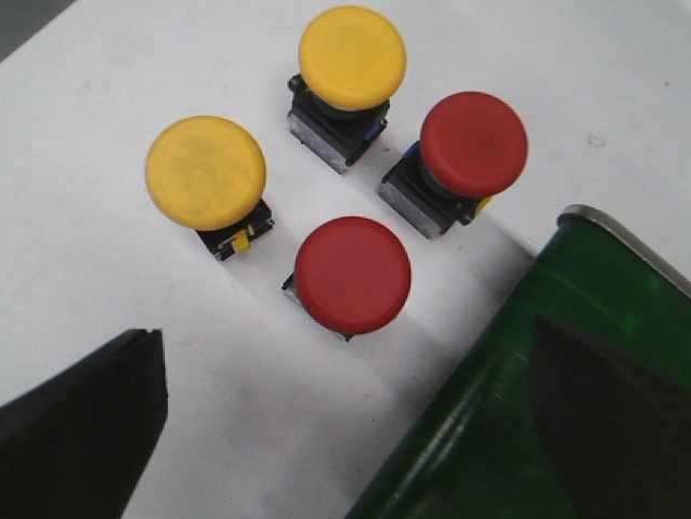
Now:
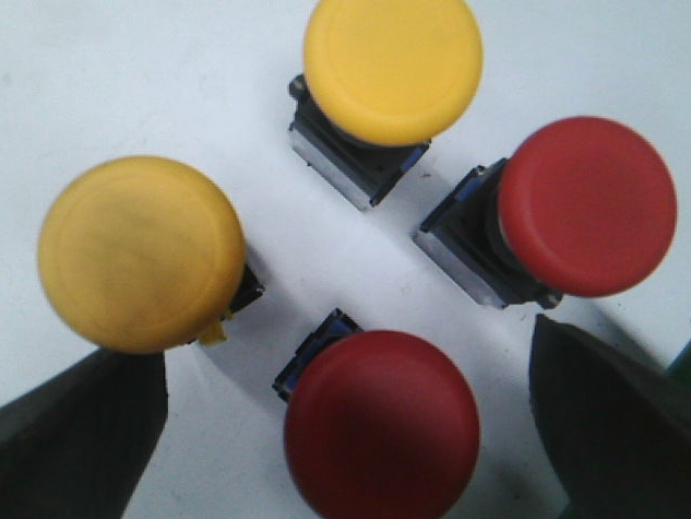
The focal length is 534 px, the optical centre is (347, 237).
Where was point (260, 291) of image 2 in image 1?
[271, 225]
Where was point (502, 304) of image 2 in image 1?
[440, 230]
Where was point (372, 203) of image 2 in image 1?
[347, 164]
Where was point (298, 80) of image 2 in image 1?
[294, 79]
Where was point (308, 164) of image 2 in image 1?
[301, 142]
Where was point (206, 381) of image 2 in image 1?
[233, 294]
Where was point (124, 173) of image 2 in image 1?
[196, 124]
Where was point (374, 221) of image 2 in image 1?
[350, 181]
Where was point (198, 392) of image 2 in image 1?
[227, 301]
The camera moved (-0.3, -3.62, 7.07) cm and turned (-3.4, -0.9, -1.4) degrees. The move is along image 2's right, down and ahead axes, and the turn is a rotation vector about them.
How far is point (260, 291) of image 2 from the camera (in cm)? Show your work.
In image 1: (271, 225)
Lens distortion: small
Without the rotation = (271, 225) rotated by (3.4, 0.9, 1.4) degrees = (280, 192)
Disparity in y = 192 − 291 = -99 px
Pixels from centre = 192 − 237 = -45 px
Depth = (focal length × move down − pixels from centre × move ahead) / disparity = (534 × (-3.62) − (-45) × 7.07) / (-99) = (-1933.08 − (-318.15)) / (-99) = -1614.93 / (-99) = 16.3 cm
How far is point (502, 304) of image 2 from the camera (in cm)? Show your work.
In image 1: (440, 230)
Lens distortion: small
Without the rotation = (440, 230) rotated by (3.4, 0.9, 1.4) degrees = (449, 201)
Disparity in y = 201 − 304 = -103 px
Pixels from centre = 201 − 237 = -36 px
Depth = (focal length × move down − pixels from centre × move ahead) / disparity = (534 × (-3.62) − (-36) × 7.07) / (-103) = (-1933.08 − (-254.52)) / (-103) = -1678.56 / (-103) = 16.3 cm
